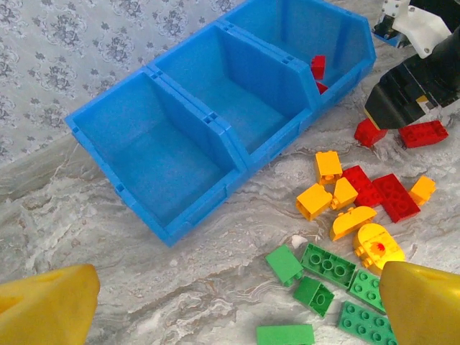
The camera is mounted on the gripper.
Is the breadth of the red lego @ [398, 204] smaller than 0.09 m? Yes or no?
Yes
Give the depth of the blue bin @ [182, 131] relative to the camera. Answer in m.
0.502 m or so.
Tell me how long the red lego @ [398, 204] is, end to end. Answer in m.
I make the red lego @ [398, 204] about 0.064 m.
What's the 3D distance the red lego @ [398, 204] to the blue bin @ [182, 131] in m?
Best guess: 0.357 m.
